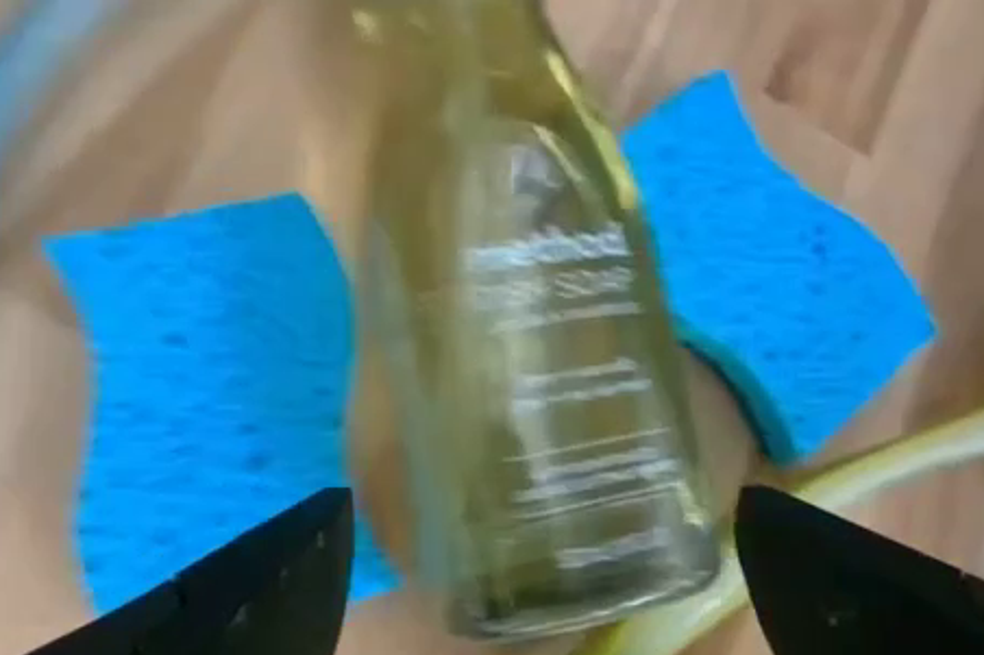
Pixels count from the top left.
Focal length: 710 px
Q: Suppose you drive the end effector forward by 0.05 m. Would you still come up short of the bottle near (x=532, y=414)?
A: nope
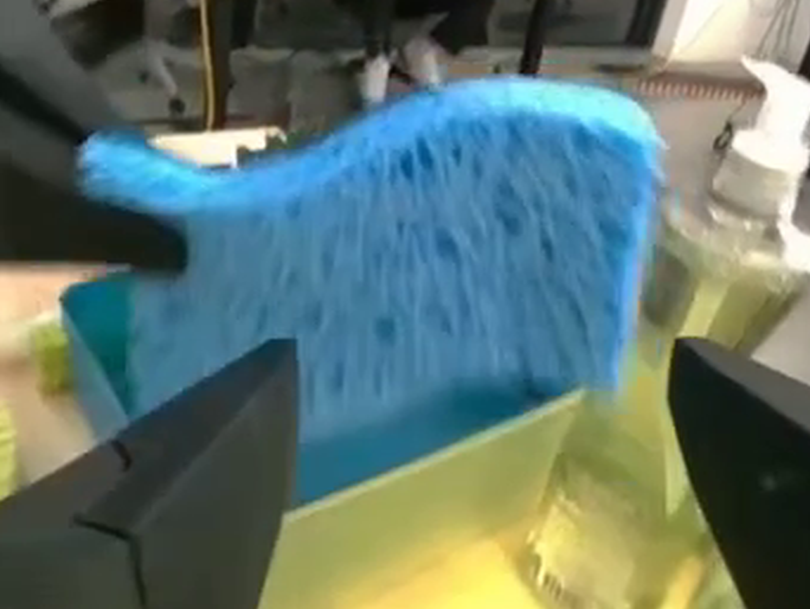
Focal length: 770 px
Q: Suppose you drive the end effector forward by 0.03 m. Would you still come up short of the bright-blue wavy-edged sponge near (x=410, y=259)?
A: nope
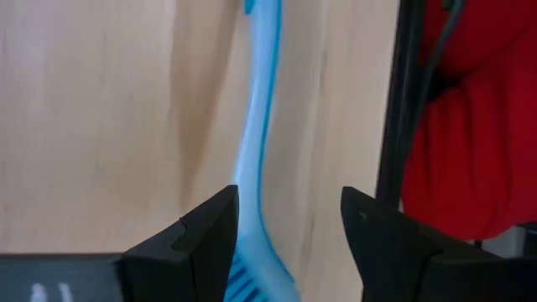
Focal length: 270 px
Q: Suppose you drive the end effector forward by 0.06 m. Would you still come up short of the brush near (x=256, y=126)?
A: nope
